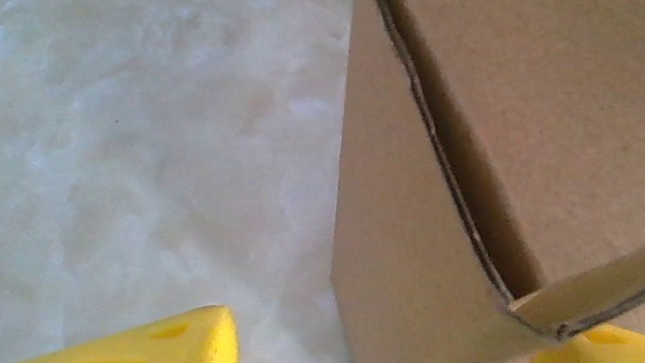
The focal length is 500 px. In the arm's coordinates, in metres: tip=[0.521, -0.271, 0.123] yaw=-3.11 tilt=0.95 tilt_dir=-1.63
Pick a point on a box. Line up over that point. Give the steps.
Box: pixel (568, 137)
Going straight down, the gripper lands at: (385, 335)
Gap right in the image ≈ 0.014 m
Gap up in the image ≈ 0.015 m
Image right, in the arm's axes = (cos(yaw), sin(yaw)) = (cos(-3.11), sin(-3.11)) = (-1.000, -0.032)
Image up, in the arm's axes = (-sin(yaw), cos(yaw)) = (0.032, -1.000)
Move = gap right * image right + gap up * image up = 0.014 * (-1.000, -0.032) + 0.015 * (0.032, -1.000) = (-0.014, -0.015) m
New position = tip + move = (0.521, -0.271) + (-0.014, -0.015) = (0.507, -0.286) m
Length of the move = sqrt((-0.014)^2 + (-0.015)^2) = 0.021 m
Lined up to begin with (within 0.02 m)? 0.021 >= 0.02, so no
